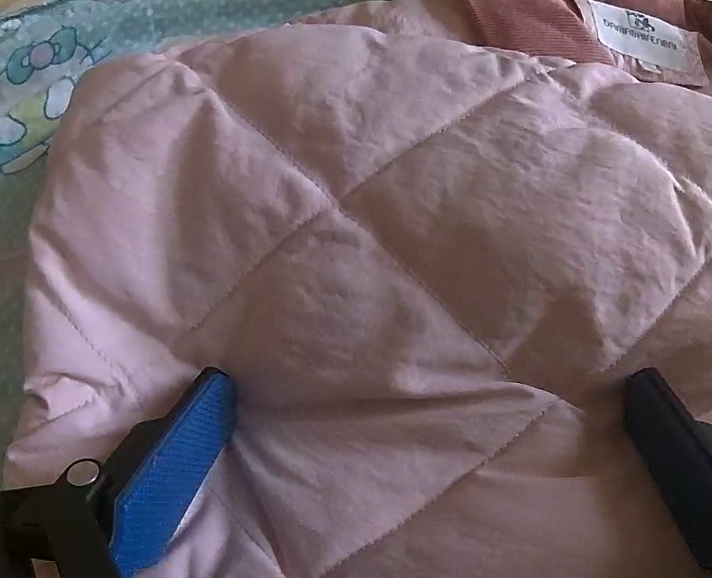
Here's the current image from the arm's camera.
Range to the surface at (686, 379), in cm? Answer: 9.0 centimeters.
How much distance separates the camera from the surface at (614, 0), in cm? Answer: 22.1 centimeters.
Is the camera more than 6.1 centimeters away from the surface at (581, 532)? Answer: Yes.
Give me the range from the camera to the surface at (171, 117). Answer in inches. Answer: 4.4 inches.
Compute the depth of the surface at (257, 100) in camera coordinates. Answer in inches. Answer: 4.4 inches.
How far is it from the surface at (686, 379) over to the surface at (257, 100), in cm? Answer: 12.6 centimeters.
